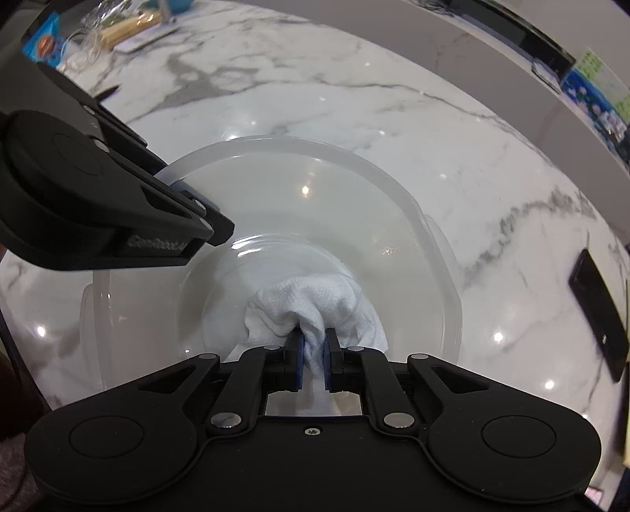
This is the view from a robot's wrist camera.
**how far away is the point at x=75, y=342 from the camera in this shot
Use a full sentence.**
The range from the camera to the point at x=75, y=342 is 6.1 in.

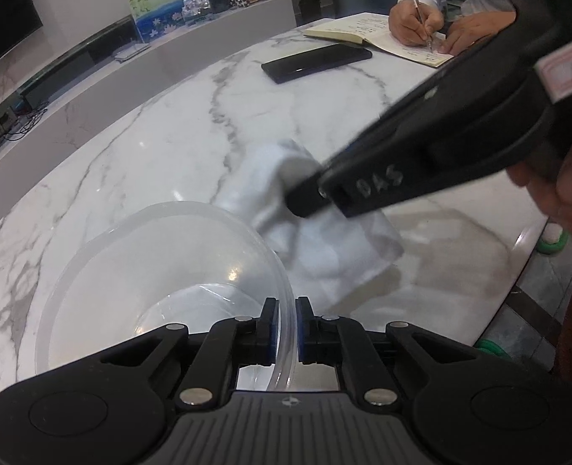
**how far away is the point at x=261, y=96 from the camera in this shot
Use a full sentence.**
The range from the camera to the point at x=261, y=96 is 15.9 in.

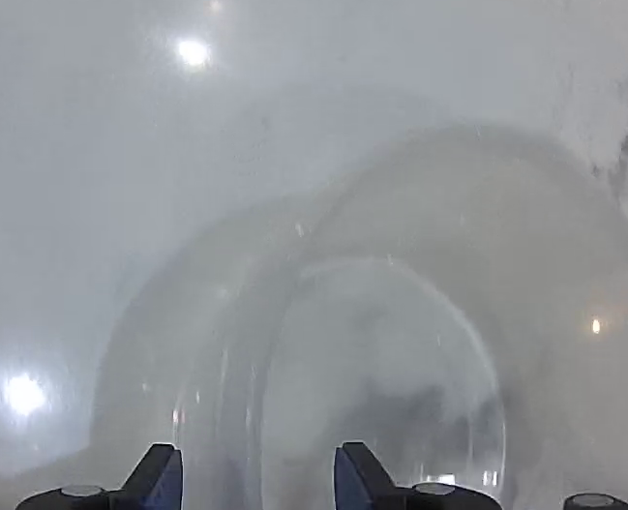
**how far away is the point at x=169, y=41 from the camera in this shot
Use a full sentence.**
The range from the camera to the point at x=169, y=41 is 8.9 in.

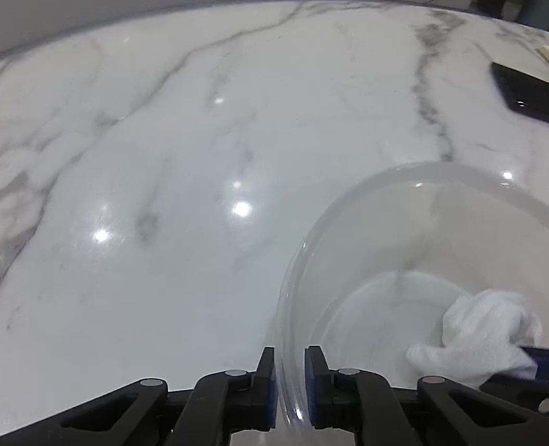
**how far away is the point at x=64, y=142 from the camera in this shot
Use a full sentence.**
The range from the camera to the point at x=64, y=142 is 10.4 in.

